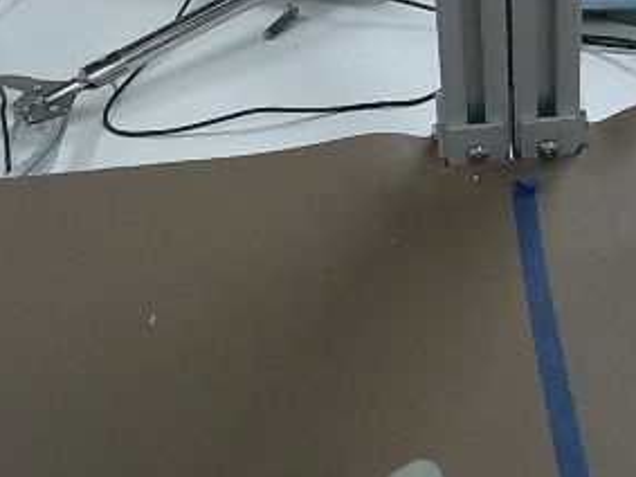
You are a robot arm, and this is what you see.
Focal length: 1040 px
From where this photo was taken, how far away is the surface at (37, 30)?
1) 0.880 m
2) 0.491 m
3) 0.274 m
1) 0.880 m

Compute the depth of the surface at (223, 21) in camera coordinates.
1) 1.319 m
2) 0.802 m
2) 0.802 m

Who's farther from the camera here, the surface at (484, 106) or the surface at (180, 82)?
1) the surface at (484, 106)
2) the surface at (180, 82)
2) the surface at (180, 82)

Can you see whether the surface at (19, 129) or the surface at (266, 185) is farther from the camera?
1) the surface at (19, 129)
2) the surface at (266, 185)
1) the surface at (19, 129)

